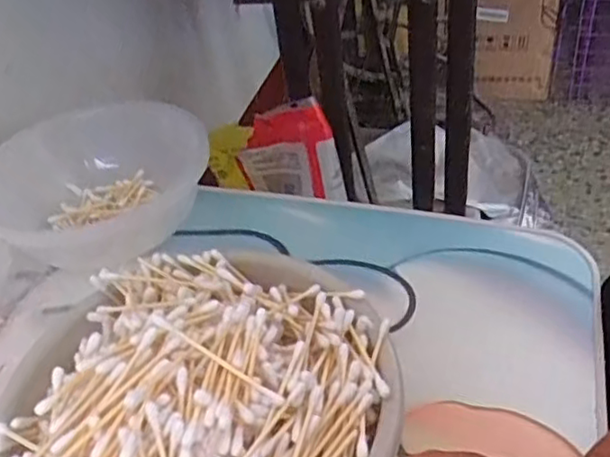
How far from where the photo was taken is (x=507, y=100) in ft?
4.99

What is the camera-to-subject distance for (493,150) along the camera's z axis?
4.468ft

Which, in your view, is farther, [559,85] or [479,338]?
[559,85]

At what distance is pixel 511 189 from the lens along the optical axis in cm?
131.3

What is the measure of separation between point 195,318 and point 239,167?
0.62 meters

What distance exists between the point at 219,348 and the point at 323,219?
0.679 ft

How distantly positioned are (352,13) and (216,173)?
1.487ft

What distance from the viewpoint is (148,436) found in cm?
26.7

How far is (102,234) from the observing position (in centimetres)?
44.9

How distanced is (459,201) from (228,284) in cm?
79.4

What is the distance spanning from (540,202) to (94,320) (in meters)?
1.08

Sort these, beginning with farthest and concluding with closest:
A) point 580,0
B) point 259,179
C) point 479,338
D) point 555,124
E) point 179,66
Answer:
point 555,124 → point 580,0 → point 179,66 → point 259,179 → point 479,338

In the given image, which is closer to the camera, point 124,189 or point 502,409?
point 502,409

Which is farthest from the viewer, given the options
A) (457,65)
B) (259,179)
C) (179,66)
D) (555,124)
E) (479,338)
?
(555,124)

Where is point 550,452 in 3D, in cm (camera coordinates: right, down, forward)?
(13.1, 11.9, 33.9)

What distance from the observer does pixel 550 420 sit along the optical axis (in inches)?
13.94

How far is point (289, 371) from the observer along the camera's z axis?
30.2 cm

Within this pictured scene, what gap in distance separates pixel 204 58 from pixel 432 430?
2.817 feet

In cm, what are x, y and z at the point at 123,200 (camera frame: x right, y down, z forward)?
(-14.5, -2.3, 52.3)

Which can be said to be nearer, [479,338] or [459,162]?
[479,338]

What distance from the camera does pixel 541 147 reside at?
1.41 metres

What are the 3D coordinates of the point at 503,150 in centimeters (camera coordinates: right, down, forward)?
(42.8, -16.8, 137.6)

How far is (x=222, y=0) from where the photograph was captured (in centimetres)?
100.4
